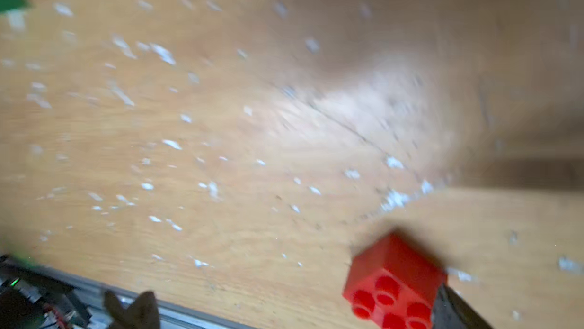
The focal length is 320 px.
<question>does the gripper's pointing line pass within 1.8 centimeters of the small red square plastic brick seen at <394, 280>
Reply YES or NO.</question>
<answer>NO</answer>
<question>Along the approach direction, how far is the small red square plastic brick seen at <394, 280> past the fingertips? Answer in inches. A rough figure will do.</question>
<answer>1 inch in the pointing direction.</answer>
